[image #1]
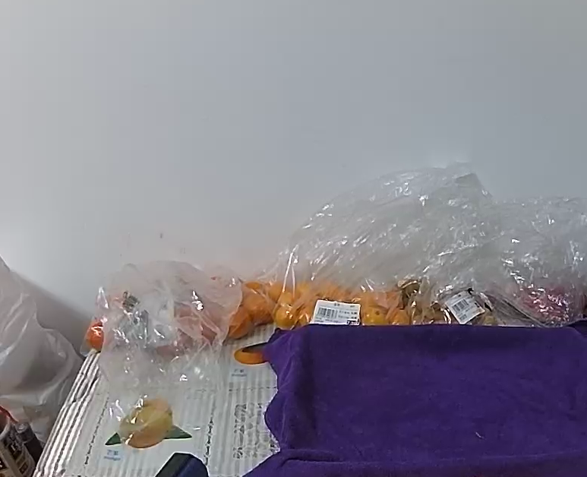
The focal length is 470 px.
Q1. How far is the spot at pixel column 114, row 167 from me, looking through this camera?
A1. 24.3 inches.

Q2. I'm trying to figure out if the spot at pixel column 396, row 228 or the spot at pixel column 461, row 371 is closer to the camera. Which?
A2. The spot at pixel column 461, row 371.

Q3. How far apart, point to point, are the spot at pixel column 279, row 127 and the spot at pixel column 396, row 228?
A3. 8.0 inches.

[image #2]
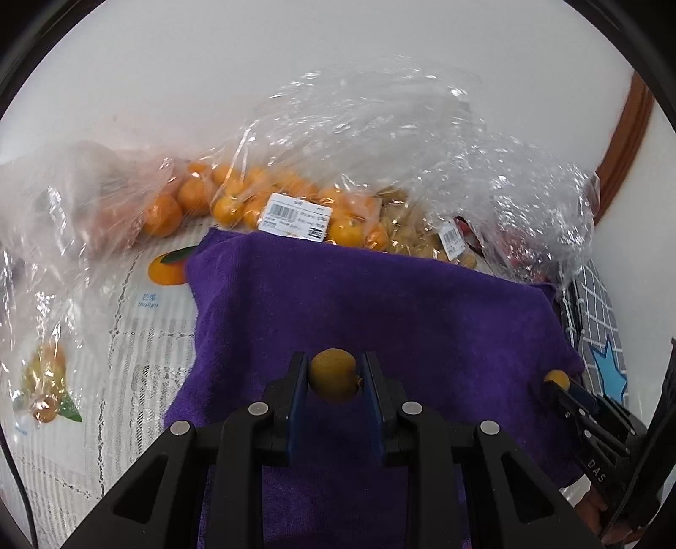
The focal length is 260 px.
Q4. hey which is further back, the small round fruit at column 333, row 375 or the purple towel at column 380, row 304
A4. The purple towel.

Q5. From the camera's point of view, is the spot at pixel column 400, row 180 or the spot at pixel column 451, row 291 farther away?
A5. The spot at pixel column 400, row 180.

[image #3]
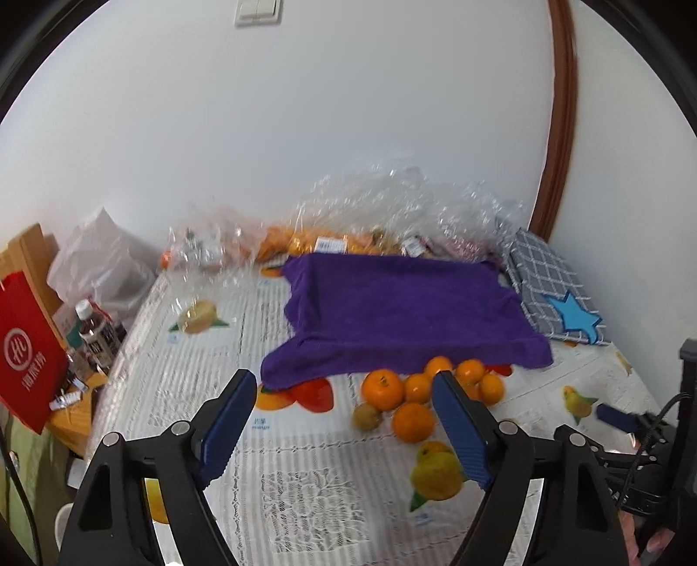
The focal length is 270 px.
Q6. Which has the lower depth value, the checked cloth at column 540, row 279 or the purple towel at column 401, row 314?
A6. The purple towel.

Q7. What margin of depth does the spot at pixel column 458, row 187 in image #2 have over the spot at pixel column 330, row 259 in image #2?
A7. 2.4 inches.

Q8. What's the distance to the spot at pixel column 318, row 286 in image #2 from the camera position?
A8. 7.2 inches.

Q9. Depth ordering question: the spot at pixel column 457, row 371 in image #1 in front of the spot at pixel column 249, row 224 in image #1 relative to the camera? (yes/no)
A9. Yes.

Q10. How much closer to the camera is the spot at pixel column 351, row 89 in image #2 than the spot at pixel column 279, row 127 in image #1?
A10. 16.4 inches.

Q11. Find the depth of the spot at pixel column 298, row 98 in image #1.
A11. 23.3 inches.

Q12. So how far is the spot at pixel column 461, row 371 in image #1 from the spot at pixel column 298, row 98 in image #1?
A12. 15.5 inches.

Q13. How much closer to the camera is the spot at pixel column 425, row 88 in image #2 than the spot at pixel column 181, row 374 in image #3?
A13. 1.8 inches.

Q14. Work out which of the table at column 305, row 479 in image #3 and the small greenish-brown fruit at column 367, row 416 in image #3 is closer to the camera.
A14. The table.

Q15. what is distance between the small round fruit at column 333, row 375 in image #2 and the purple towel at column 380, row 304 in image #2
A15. 3.9 inches.

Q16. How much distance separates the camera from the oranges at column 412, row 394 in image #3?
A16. 9.8 inches.

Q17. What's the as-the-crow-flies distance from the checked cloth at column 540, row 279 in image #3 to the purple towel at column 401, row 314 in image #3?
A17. 13.6 inches.

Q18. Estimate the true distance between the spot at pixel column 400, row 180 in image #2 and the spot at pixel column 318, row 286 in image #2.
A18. 6.0 inches.

